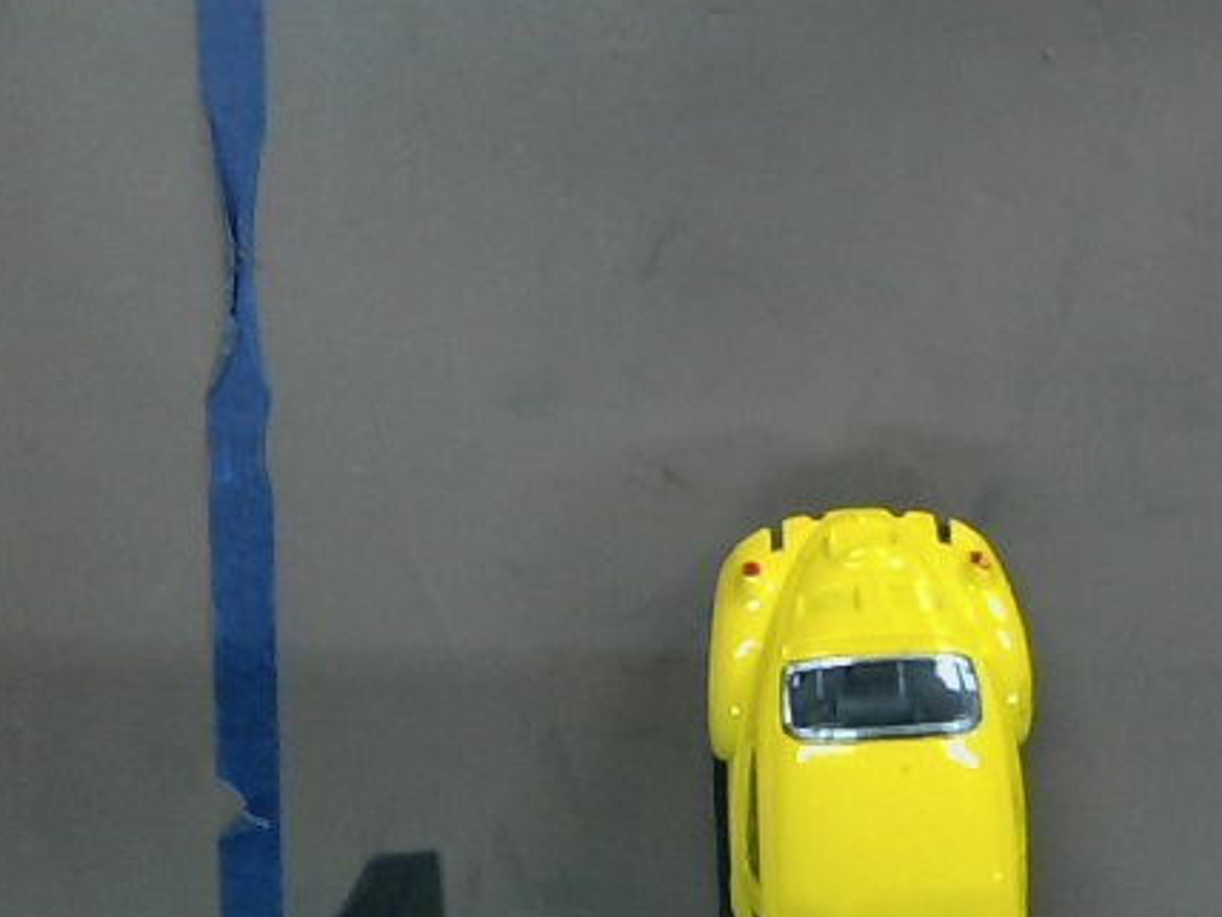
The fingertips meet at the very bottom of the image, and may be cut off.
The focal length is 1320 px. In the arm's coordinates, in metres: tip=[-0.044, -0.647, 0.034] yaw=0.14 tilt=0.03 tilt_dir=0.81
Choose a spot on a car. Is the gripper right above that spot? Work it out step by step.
Car: at (875, 861)
Going straight down, the gripper lands at: (843, 890)
Error right in the image ≈ 0.003 m
Error up in the image ≈ 0.007 m
Image right, in the arm's axes = (cos(yaw), sin(yaw)) = (cos(0.14), sin(0.14)) = (0.990, 0.140)
Image up, in the arm's axes = (-sin(yaw), cos(yaw)) = (-0.140, 0.990)
Move = error right × image right + error up × image up = 0.003 × (0.990, 0.140) + 0.007 × (-0.140, 0.990) = (0.002, 0.007) m
New position = tip + move = (-0.044, -0.647) + (0.002, 0.007) = (-0.042, -0.640) m
Length of the move = √(0.002² + 0.007²) = 0.007 m
Lined up (within 0.02 m)? 0.007 < 0.02, so yes
